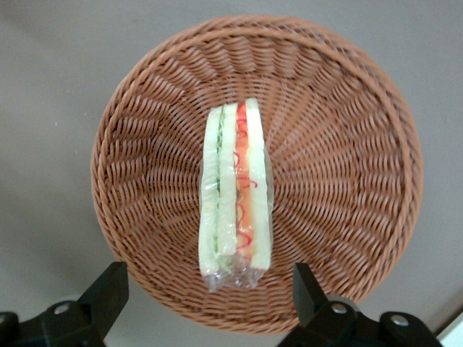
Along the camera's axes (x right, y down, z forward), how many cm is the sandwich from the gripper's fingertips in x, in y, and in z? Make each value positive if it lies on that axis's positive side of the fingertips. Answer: [1.3, -3.9, 4.0]
